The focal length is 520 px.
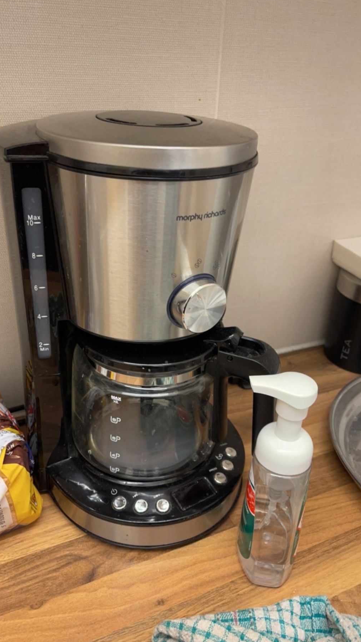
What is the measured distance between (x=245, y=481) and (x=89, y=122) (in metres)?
0.49

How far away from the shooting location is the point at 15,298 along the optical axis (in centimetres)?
60

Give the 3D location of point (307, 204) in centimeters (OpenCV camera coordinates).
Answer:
(22, -20, 89)

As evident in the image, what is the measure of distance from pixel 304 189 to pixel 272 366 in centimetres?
44

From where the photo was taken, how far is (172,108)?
0.72m

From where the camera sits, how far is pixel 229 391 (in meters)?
0.89

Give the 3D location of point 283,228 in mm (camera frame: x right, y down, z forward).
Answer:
(175, -157, 888)

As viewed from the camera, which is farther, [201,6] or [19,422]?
[19,422]

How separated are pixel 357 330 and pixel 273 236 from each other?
9.1 inches

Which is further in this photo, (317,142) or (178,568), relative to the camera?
(317,142)

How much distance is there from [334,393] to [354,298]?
0.17m

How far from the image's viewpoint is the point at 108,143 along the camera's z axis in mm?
435

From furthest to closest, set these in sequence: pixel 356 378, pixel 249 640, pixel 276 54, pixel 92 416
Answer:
pixel 356 378, pixel 276 54, pixel 92 416, pixel 249 640

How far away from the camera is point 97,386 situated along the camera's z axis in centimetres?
61

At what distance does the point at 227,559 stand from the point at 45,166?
474mm

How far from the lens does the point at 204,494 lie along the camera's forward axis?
24.2 inches

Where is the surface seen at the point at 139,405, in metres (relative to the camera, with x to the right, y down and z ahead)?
(-0.05, 0.10, 0.59)

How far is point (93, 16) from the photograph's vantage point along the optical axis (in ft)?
2.03

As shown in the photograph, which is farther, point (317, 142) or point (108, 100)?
point (317, 142)

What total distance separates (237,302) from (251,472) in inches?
16.4

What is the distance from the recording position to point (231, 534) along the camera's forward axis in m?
0.64

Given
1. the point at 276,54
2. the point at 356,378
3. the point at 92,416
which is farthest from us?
the point at 356,378

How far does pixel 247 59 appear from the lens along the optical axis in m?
0.73
